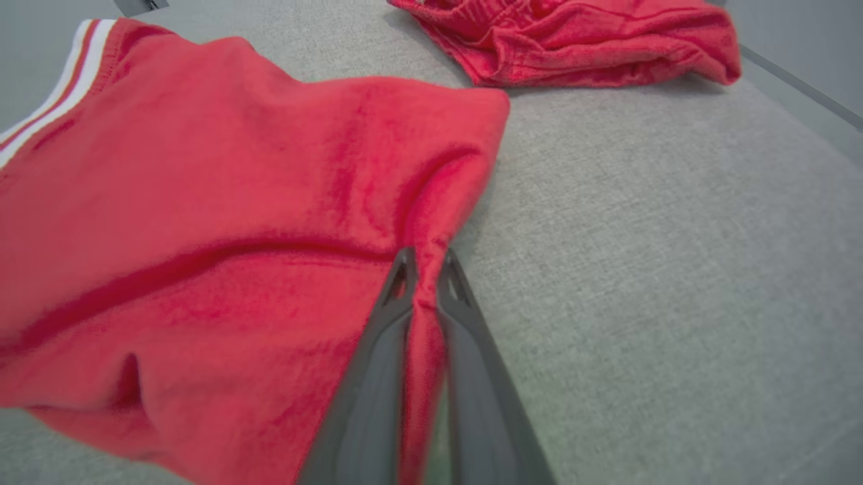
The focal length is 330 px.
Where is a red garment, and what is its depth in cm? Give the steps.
Location: (537, 42)
Edges: (436, 43), (736, 43)
Size in pixels = 736 − 436 = 300 px
Actual size ≈ 15.1 cm
Distance = focal length × actual size ÷ size in pixels = 330 × 15.1 ÷ 300 = 16.6 cm
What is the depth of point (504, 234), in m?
0.13
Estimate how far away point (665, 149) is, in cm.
14.5
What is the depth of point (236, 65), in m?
0.12
